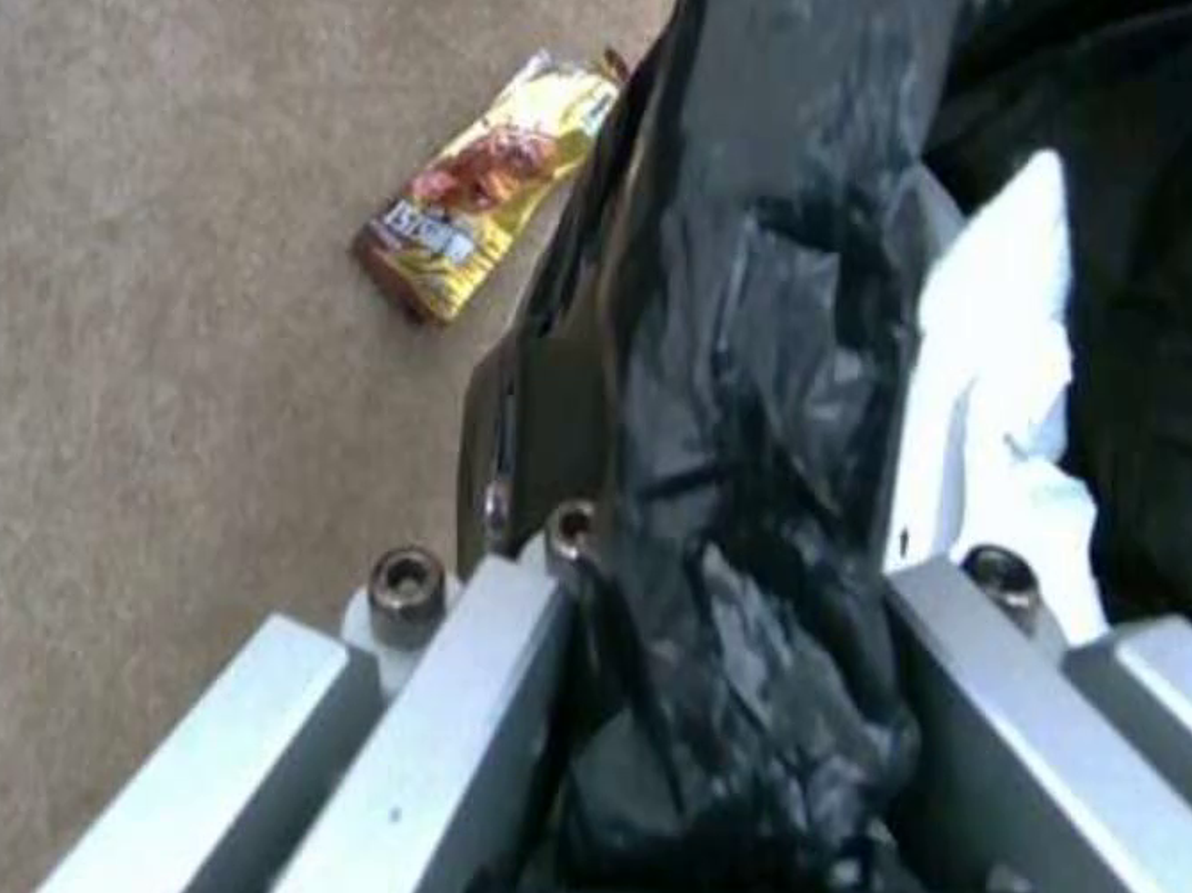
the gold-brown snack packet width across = 2.7 in
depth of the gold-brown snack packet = 22.0 in
